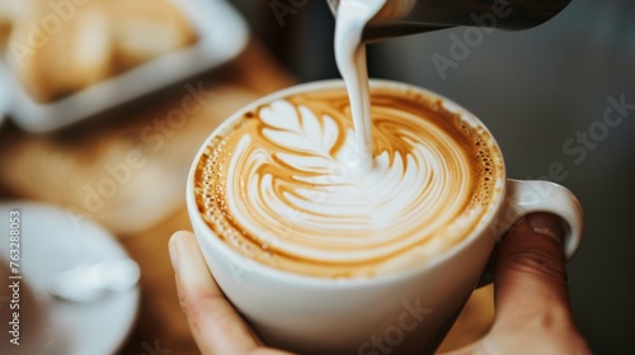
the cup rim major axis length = 9.2 centimeters.
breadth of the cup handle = 2.6 centimeters.
